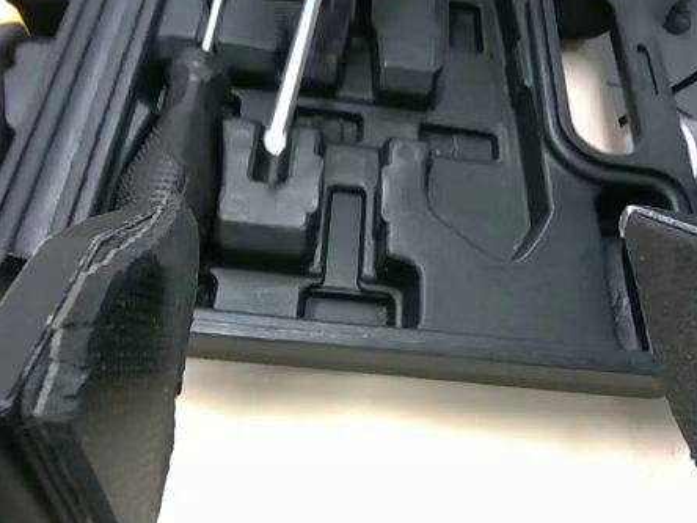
* **depth separation point 91,325 to point 250,369:** 11.7 cm
* **est. distance point 251,402 to point 639,250:** 11.4 cm
* **range to point 251,402:** 17.3 cm
